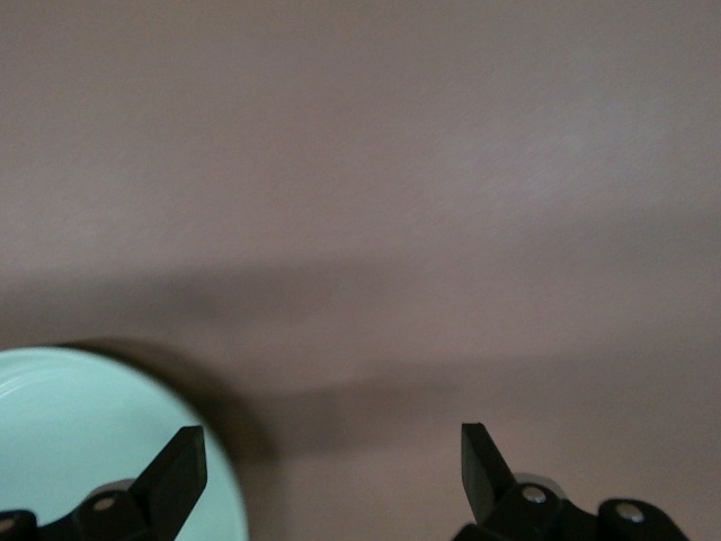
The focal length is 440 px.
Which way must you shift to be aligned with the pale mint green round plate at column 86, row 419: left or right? To line up with the pale mint green round plate at column 86, row 419, the gripper must shift left.
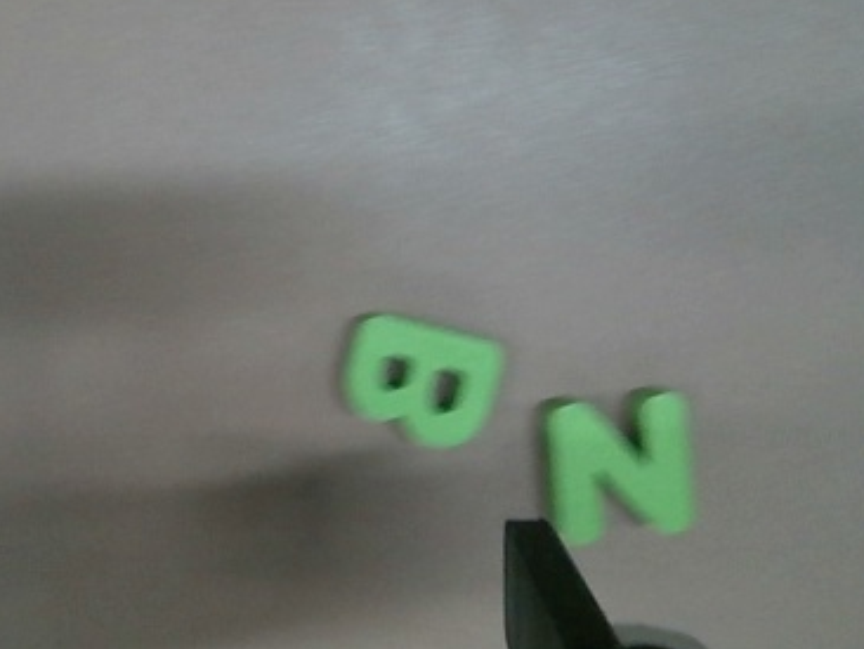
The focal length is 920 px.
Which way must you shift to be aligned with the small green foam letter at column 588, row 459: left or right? To line up with the small green foam letter at column 588, row 459, the gripper must shift right.
